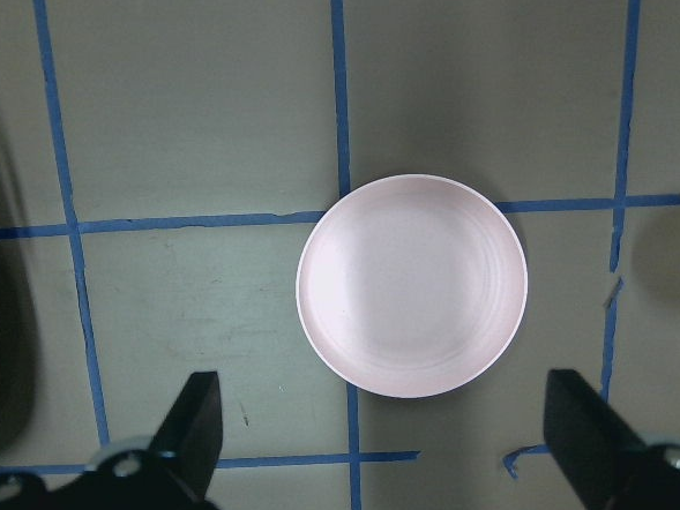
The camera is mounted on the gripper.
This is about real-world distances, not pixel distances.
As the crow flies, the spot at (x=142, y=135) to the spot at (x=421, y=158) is 23.5 cm.
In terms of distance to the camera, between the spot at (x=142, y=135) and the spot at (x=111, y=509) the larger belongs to the spot at (x=142, y=135).
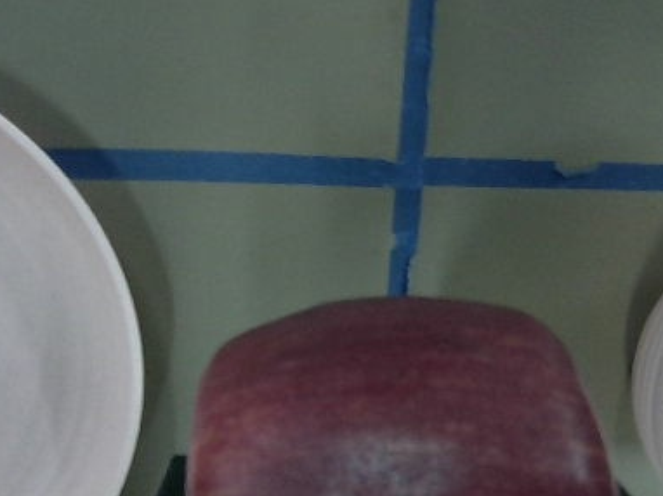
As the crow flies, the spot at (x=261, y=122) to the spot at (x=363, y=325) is 12.5 cm.
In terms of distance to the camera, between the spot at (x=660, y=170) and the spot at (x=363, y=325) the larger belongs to the spot at (x=660, y=170).
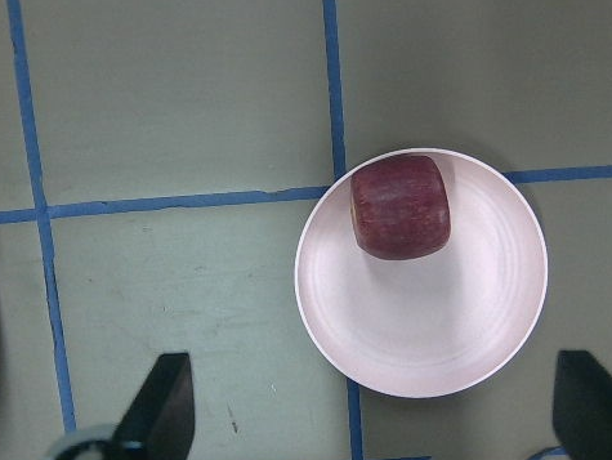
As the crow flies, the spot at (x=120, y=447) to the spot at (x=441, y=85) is 41.0 cm.
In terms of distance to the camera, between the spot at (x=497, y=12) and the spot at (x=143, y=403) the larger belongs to the spot at (x=497, y=12).
